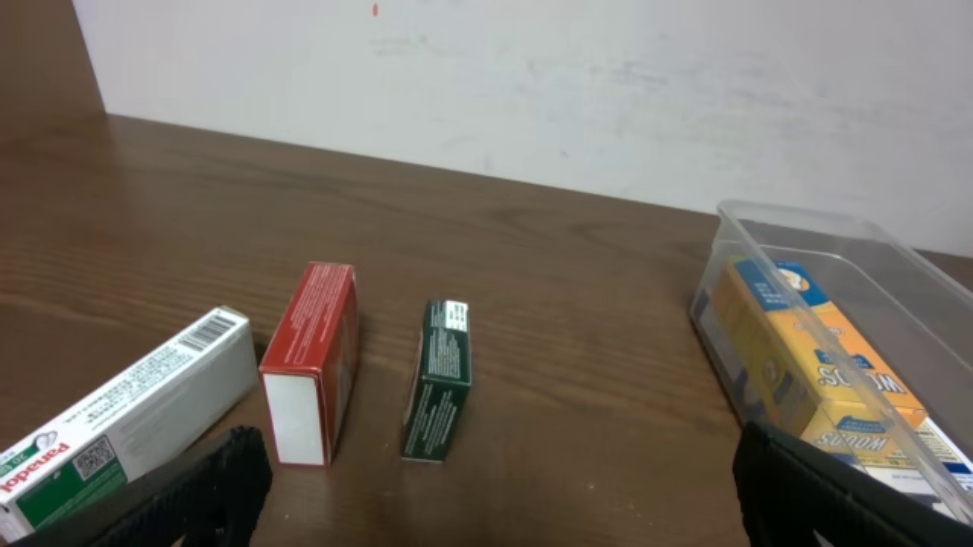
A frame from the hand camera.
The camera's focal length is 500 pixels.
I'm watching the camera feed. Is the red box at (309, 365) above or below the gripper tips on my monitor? above
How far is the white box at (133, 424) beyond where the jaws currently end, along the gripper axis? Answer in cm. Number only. 9.6
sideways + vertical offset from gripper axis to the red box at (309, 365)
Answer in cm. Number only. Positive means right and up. -8.2, -6.2
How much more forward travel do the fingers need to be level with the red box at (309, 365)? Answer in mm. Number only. 111
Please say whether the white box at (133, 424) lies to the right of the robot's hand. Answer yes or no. no
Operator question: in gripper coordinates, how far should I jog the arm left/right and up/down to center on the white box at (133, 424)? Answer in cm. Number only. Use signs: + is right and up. -16.0, -8.4
